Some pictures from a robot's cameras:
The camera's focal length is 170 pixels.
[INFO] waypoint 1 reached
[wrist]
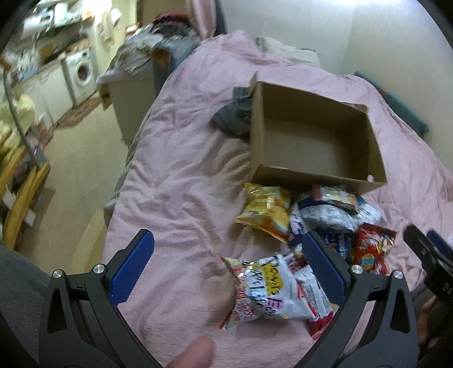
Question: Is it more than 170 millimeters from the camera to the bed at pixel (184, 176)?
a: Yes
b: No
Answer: a

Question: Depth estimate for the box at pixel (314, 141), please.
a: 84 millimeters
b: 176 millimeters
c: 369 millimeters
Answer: c

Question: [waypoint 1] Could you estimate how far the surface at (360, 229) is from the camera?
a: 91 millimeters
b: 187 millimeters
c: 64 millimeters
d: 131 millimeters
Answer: b

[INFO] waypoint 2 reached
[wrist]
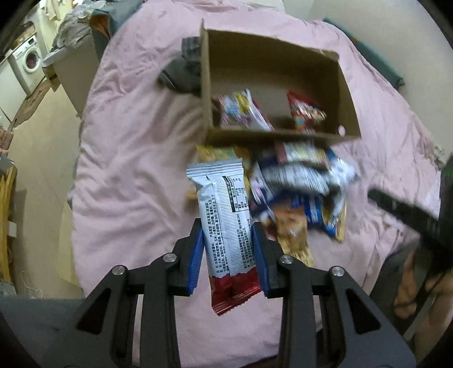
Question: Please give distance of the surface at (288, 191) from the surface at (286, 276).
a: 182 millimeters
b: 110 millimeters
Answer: a

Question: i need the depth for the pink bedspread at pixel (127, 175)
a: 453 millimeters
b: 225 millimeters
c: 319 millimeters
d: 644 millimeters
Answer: b

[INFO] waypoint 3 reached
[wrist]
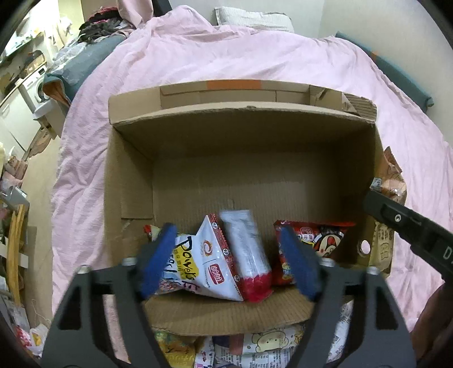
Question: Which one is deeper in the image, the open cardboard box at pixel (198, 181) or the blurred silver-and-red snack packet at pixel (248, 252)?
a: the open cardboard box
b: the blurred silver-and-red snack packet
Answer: a

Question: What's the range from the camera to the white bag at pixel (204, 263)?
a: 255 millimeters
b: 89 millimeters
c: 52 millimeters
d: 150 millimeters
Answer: d

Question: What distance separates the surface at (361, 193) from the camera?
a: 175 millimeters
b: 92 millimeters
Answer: a

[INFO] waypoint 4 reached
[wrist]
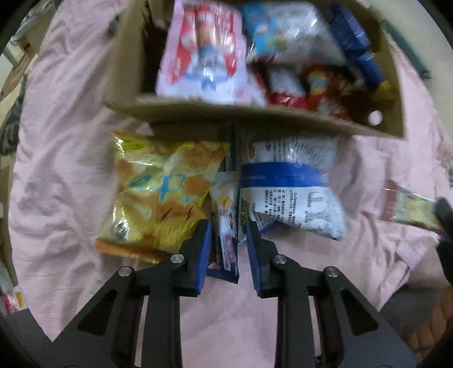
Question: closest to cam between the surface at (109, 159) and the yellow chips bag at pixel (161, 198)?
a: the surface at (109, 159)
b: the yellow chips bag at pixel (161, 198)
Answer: b

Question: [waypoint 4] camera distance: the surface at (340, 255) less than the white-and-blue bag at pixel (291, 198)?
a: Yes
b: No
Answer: b

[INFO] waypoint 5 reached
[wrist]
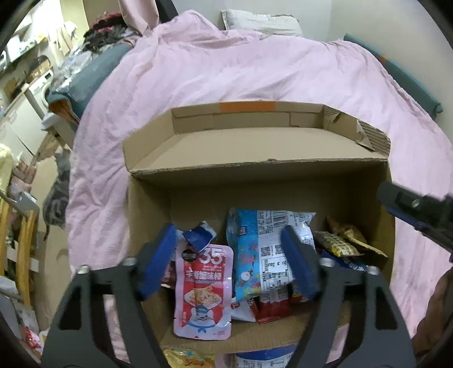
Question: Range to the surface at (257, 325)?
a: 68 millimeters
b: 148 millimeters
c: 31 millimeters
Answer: b

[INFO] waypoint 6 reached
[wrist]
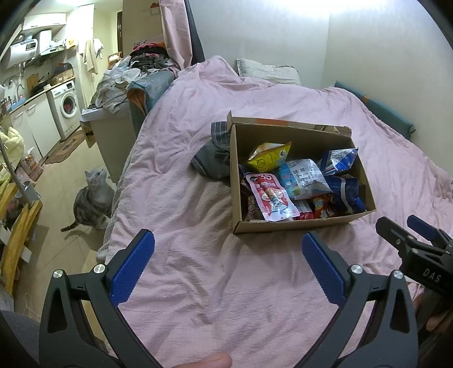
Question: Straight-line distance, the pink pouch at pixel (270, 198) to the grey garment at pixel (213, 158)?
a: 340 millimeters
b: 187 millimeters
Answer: b

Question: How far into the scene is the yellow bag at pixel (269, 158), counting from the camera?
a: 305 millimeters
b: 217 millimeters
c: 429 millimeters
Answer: a

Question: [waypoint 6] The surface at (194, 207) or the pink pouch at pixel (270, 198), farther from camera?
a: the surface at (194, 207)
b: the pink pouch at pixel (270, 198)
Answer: a

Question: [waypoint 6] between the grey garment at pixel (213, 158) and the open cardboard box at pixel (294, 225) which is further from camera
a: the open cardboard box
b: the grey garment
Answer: b

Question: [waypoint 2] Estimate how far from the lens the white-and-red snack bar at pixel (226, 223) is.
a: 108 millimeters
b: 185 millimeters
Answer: a

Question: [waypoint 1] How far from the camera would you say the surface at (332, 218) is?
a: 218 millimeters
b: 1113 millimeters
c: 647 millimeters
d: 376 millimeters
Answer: a

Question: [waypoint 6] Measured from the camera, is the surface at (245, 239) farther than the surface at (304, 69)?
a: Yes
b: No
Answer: b

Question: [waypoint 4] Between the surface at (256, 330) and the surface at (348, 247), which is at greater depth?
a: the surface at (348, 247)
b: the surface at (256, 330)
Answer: a

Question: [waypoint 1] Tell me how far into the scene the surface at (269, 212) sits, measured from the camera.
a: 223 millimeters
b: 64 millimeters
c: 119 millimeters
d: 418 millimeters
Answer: a

